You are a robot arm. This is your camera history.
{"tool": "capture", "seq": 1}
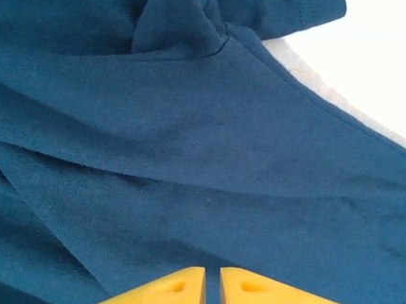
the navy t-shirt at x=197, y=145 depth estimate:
6.9 in
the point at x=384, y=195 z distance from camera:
8.7 in
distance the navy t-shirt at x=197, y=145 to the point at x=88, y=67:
2.4 in
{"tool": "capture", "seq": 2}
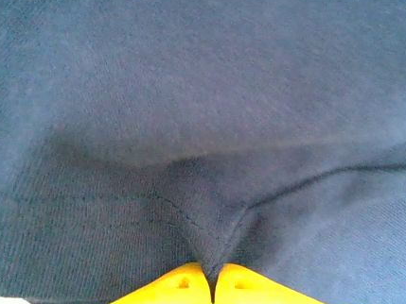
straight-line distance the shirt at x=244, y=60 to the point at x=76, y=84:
1.7 in
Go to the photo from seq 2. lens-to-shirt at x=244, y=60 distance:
3.7 in
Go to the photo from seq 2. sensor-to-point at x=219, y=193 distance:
4.0 in
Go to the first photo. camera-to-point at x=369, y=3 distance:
7.6 in
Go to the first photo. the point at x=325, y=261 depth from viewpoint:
8.5 in
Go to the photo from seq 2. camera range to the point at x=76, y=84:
3.6 in
